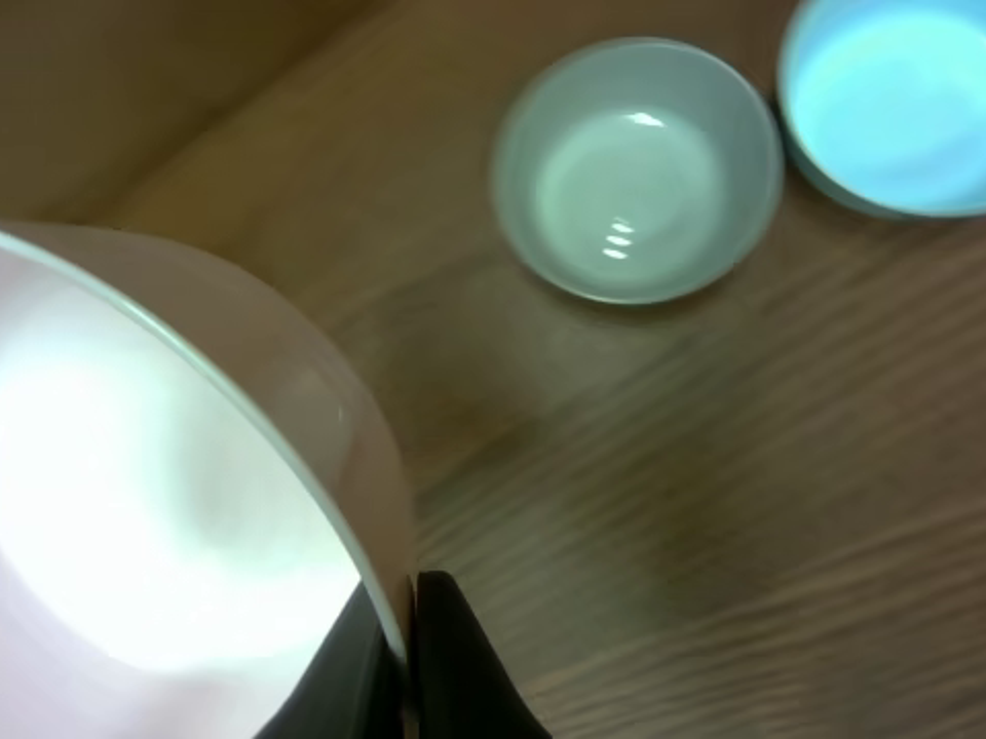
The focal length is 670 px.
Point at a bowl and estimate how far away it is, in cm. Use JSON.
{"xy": [639, 154], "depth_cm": 34.1}
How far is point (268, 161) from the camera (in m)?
0.41
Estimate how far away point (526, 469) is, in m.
0.35
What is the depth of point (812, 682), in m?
0.31
